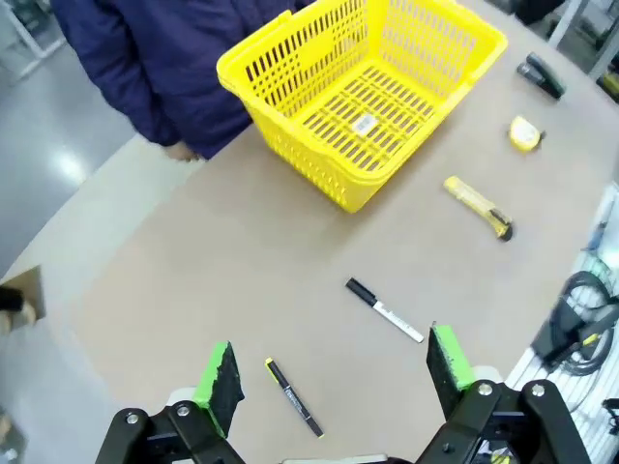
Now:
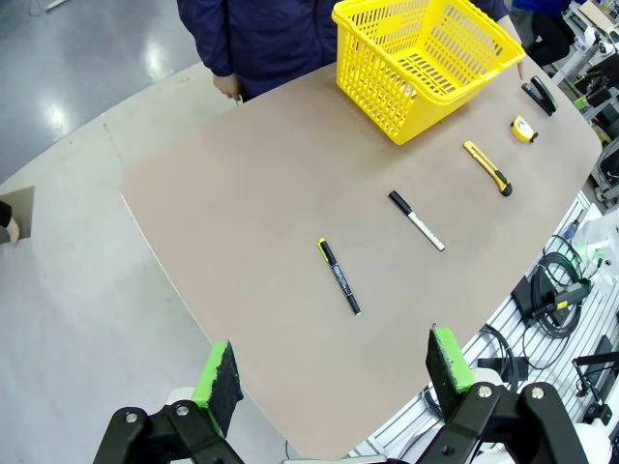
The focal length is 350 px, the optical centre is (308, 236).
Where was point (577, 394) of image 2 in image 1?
[611, 432]
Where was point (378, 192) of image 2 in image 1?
[333, 283]
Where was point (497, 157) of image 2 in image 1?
[492, 186]
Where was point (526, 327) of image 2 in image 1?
[548, 372]
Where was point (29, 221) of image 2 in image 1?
[42, 301]
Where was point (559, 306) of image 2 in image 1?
[586, 342]
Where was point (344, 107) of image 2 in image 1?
[282, 173]
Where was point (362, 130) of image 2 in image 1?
[306, 201]
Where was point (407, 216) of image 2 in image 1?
[372, 307]
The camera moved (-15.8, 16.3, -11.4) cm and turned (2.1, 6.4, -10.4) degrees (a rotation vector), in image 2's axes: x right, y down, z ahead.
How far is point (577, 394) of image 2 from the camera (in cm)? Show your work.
Same point in image 1: (611, 432)
Lens distortion: too large to triangulate
Estimated depth ≈ 62.5 cm
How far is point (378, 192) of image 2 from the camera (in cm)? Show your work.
Same point in image 1: (333, 283)
Lens distortion: small
Without the rotation = (333, 283) rotated by (-2.1, -6.4, 10.4) degrees = (284, 296)
Shift in y = 296 - 192 = 104 px
Pixels from centre = 296 - 236 = 60 px
Depth = (focal length · move down - pixels from centre · move ahead) / shift = (350 · 16.3 - 60 · (-11.4)) / 104 = (5705 - (-684)) / 104 = 6389 / 104 = 61.4 cm
